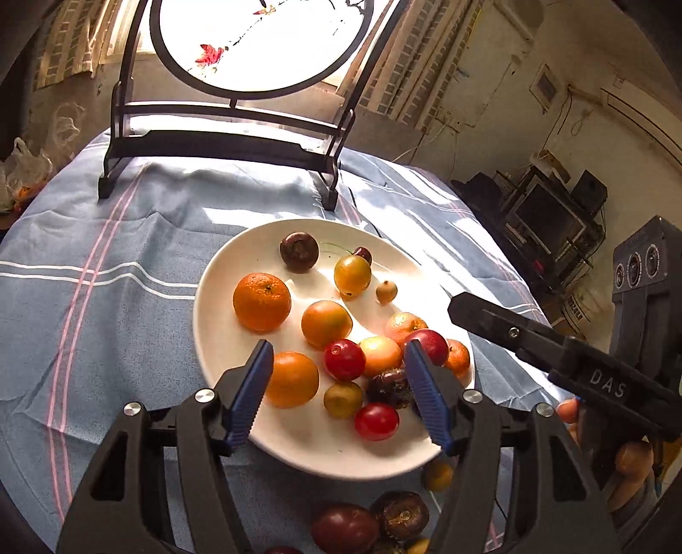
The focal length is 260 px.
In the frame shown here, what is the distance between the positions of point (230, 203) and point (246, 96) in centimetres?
15.6

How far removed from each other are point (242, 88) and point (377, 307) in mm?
334

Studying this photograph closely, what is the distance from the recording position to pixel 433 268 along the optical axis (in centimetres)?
38.6

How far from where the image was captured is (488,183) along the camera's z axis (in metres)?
1.130

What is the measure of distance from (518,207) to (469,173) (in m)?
0.411

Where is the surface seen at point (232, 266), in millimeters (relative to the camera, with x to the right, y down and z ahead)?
(-89, -12, 209)

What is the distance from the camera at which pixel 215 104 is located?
0.887 feet

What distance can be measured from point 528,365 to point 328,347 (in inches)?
13.27

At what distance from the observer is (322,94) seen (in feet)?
2.825

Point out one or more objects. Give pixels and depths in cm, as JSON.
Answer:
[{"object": "white oval plate", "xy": [222, 298], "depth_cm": 19.0}, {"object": "monitor", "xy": [546, 217], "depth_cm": 114.1}, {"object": "round painted screen", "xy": [230, 141], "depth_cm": 32.0}, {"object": "red tomato", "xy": [344, 359], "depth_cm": 17.5}, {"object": "small tan fruit", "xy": [386, 292], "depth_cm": 26.6}]

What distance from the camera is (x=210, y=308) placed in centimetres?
17.4

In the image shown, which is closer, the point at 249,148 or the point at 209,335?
the point at 209,335

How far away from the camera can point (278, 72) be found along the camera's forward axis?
269 millimetres

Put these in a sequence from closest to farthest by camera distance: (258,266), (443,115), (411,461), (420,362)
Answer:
(420,362), (411,461), (258,266), (443,115)

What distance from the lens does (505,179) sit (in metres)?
1.211

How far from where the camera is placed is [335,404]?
0.164 meters

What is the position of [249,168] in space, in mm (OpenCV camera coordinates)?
(-145, -184, 386)

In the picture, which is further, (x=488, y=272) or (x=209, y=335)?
(x=488, y=272)
